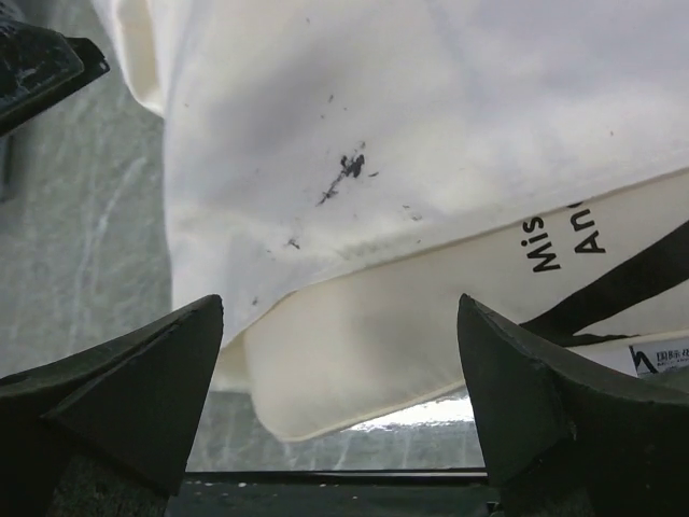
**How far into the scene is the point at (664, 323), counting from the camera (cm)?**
Around 15.1 cm.

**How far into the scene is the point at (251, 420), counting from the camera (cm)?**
Around 34.7 cm.

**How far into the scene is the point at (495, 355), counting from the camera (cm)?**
Around 10.8 cm.

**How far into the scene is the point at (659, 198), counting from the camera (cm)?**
Around 14.4 cm.

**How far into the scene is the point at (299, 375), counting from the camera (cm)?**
Around 22.0 cm.

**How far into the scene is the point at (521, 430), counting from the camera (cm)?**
Around 9.2 cm.

